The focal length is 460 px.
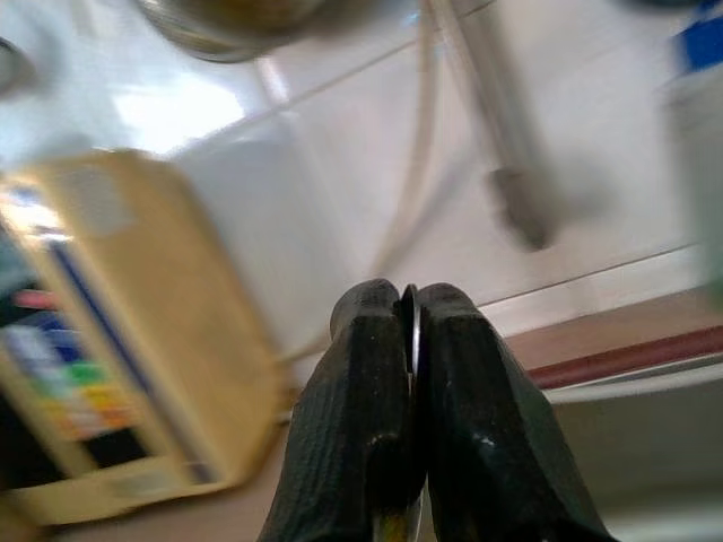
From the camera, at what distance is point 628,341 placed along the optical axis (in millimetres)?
351

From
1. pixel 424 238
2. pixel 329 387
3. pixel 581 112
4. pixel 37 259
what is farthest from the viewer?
pixel 424 238

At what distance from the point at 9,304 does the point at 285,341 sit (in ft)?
0.78

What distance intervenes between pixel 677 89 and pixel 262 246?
360 millimetres

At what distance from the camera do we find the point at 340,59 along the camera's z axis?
1.276 ft

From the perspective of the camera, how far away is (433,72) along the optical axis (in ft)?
1.22

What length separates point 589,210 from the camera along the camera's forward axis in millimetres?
379

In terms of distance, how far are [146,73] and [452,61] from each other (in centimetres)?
28.5

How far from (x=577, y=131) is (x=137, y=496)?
45.2 centimetres

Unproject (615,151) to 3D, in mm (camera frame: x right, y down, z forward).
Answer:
(202, -90, 361)

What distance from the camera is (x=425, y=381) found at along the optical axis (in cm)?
7.1

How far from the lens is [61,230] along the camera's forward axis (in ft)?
0.95

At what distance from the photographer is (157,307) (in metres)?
0.32

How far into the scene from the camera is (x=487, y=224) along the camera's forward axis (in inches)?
15.70

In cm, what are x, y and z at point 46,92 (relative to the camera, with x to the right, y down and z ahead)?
(-31.6, -17.4, 45.3)

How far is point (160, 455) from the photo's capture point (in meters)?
0.34

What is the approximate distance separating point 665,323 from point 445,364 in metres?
0.36

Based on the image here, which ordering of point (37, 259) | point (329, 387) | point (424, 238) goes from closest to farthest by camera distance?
point (329, 387) → point (37, 259) → point (424, 238)

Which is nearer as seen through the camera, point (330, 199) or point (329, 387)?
point (329, 387)

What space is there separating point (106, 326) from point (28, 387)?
0.09 m

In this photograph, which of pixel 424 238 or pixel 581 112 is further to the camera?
pixel 424 238

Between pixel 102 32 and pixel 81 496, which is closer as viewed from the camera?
pixel 81 496

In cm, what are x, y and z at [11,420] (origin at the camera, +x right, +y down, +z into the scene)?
(-27.2, 12.1, 35.0)
